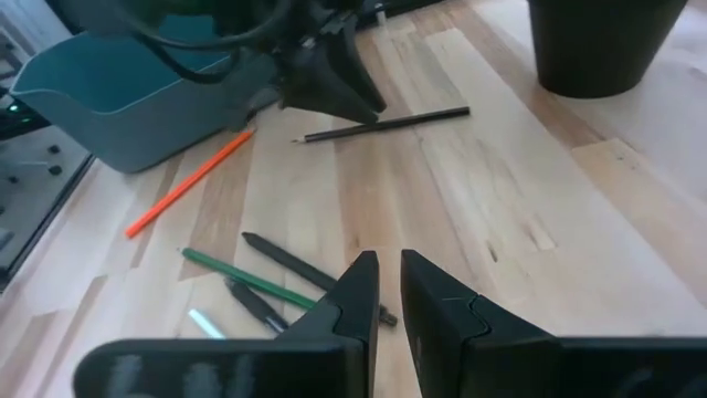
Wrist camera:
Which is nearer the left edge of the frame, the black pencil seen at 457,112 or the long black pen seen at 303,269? The long black pen
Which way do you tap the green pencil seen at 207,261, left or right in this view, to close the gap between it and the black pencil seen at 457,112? Right
